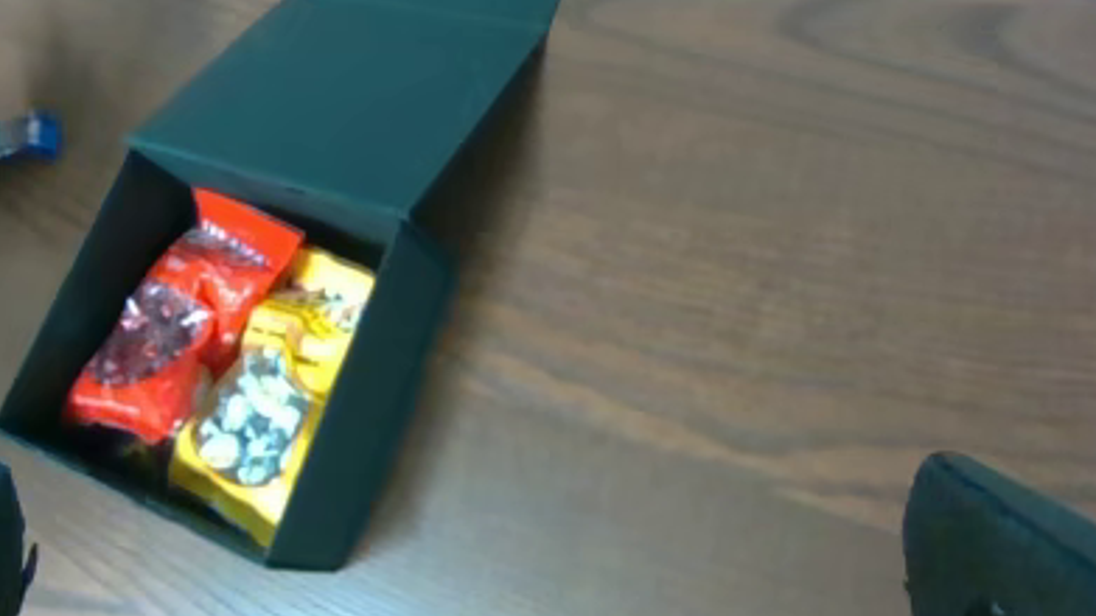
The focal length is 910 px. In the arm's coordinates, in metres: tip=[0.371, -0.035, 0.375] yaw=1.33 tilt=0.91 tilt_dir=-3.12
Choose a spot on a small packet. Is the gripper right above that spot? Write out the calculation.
Small packet: at (169, 348)
Going straight down, the gripper lands at: (717, 602)
Gap right in the picture ≈ -0.274 m
Gap up in the picture ≈ 0.127 m
Picture right, in the arm's axes = (cos(yaw), sin(yaw)) = (cos(1.33), sin(1.33)) = (0.238, 0.971)
Picture up, in the arm's axes = (-sin(yaw), cos(yaw)) = (-0.971, 0.238)
Move = gap right × picture right + gap up × picture up = -0.274 × (0.238, 0.971) + 0.127 × (-0.971, 0.238) = (-0.189, -0.236) m
New position = tip + move = (0.371, -0.035) + (-0.189, -0.236) = (0.182, -0.271) m
Length of the move = √((-0.189)² + (-0.236)²) = 0.302 m
Lined up (within 0.02 m)? 0.302 ≥ 0.02, so no
